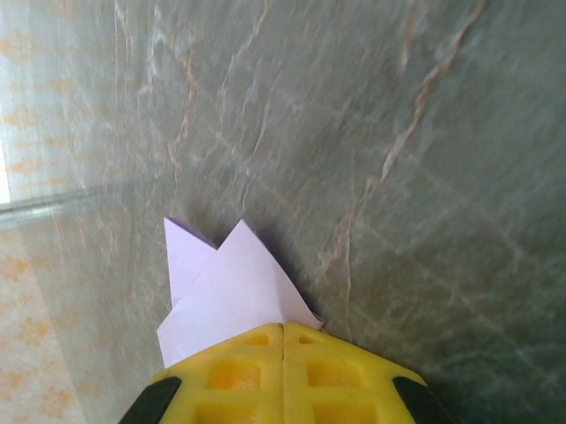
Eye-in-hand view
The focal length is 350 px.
Give me the range from the camera to the spot at 34,342.
[A] 0.668 metres [B] 0.319 metres
=> [A]
Give me the range from the camera to the spot at 225,314.
[A] 0.107 metres [B] 0.377 metres [C] 0.163 metres [D] 0.248 metres
=> [A]
Give me the range from the camera to the spot at 523,150.
[A] 0.026 metres [B] 0.015 metres [C] 0.045 metres
=> [C]
Give me the range from the camera to the spot at 520,217.
[A] 0.047 metres [B] 0.025 metres [C] 0.013 metres
=> [A]
Give me the range from the camera to the spot at 37,163.
[A] 0.237 metres [B] 0.345 metres
=> [B]
Give me the range from the camera to the spot at 192,132.
[A] 0.107 metres [B] 0.184 metres [C] 0.316 metres
=> [A]
Say the depth of the spot at 140,131.
[A] 0.057 metres [B] 0.088 metres [C] 0.136 metres
=> [C]
